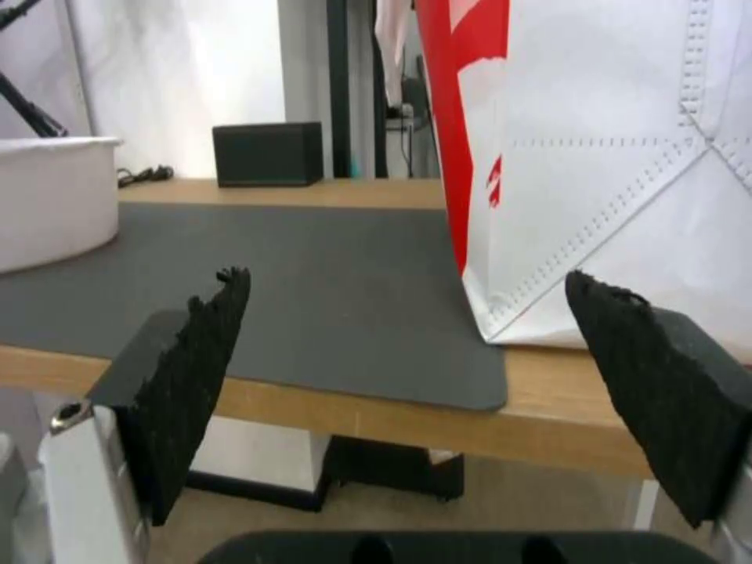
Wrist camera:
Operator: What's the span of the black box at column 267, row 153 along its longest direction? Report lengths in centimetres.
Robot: ~22.4 cm
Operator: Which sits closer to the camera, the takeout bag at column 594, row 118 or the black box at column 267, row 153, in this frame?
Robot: the takeout bag
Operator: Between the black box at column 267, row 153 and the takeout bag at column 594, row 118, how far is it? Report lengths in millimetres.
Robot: ~679 mm
